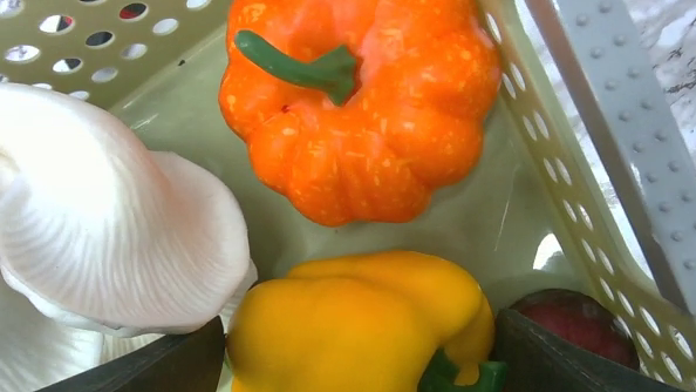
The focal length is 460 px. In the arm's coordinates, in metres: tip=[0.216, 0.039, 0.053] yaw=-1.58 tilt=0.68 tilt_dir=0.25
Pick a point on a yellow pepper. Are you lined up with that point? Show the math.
Yellow pepper: at (366, 386)
Going straight down, the gripper lands at: (359, 323)
Gap right in the picture ≈ 0.011 m
Gap up in the picture ≈ -0.002 m
Picture right, in the arm's axes = (cos(yaw), sin(yaw)) = (cos(-1.58), sin(-1.58)) = (-0.009, -1.000)
Picture up, in the arm's axes = (-sin(yaw), cos(yaw)) = (1.000, -0.009)
Move = gap right × picture right + gap up × picture up = 0.011 × (-0.009, -1.000) + (-0.002) × (1.000, -0.009) = (-0.002, -0.011) m
New position = tip + move = (0.216, 0.039) + (-0.002, -0.011) = (0.214, 0.028) m
Length of the move = √((-0.002)² + (-0.011)²) = 0.011 m
Lined up (within 0.02 m)? 0.011 < 0.02, so yes
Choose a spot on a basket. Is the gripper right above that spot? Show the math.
Basket: at (134, 46)
Going straight down, the gripper lands at: (359, 323)
Gap right in the picture ≈ -0.080 m
Gap up in the picture ≈ 0.091 m
Picture right, in the arm's axes = (cos(yaw), sin(yaw)) = (cos(-1.58), sin(-1.58)) = (-0.009, -1.000)
Picture up, in the arm's axes = (-sin(yaw), cos(yaw)) = (1.000, -0.009)
Move = gap right × picture right + gap up × picture up = -0.080 × (-0.009, -1.000) + 0.091 × (1.000, -0.009) = (0.092, 0.079) m
New position = tip + move = (0.216, 0.039) + (0.092, 0.079) = (0.308, 0.118) m
Length of the move = √(0.092² + 0.079²) = 0.121 m
Lined up (within 0.02 m)? 0.121 ≥ 0.02, so no
